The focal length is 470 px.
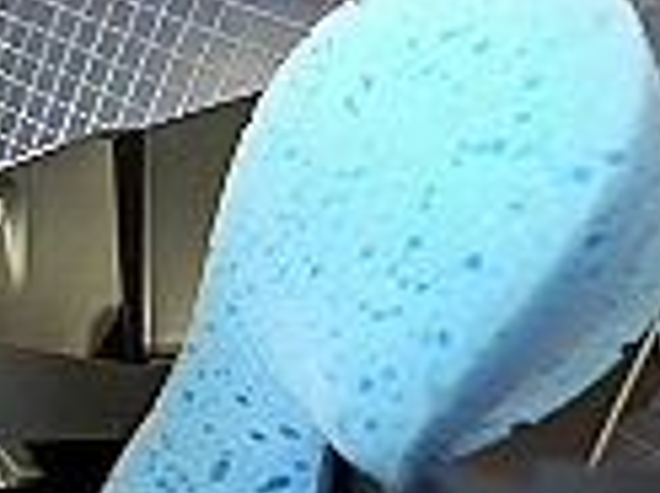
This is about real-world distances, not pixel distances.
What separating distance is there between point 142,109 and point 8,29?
0.350 meters

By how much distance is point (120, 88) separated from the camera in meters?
0.780

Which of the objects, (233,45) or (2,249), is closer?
(2,249)

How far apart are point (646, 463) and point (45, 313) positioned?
0.725 m

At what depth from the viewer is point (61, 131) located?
0.808 m

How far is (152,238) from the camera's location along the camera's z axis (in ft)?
1.554

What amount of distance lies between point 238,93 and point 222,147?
29.2 cm

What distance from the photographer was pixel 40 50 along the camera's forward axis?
0.818m

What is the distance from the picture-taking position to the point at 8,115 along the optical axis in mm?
835

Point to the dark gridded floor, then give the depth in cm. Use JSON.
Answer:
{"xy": [45, 77], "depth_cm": 81.6}

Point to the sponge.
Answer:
[448,249]

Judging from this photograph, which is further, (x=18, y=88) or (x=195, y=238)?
(x=18, y=88)

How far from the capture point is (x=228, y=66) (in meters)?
0.736

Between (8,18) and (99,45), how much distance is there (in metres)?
0.225

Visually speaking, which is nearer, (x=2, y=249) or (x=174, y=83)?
(x=2, y=249)

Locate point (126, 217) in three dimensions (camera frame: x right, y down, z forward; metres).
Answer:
(-0.209, -0.030, 0.462)

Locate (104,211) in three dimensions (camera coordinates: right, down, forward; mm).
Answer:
(-229, -36, 457)

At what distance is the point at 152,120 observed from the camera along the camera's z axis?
767 mm

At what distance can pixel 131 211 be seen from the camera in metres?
0.471
